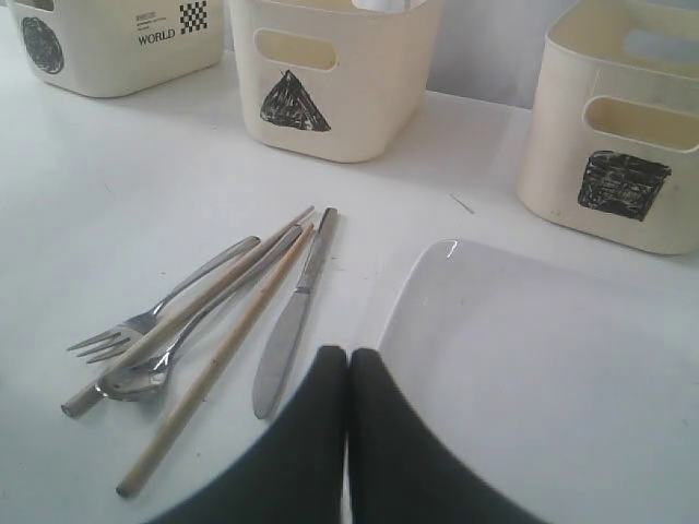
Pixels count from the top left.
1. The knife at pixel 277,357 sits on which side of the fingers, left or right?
Left.
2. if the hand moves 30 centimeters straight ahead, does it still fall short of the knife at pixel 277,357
Nope.
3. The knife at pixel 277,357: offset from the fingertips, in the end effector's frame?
Left by 4.3 centimeters, down by 11.9 centimeters and forward by 19.6 centimeters.
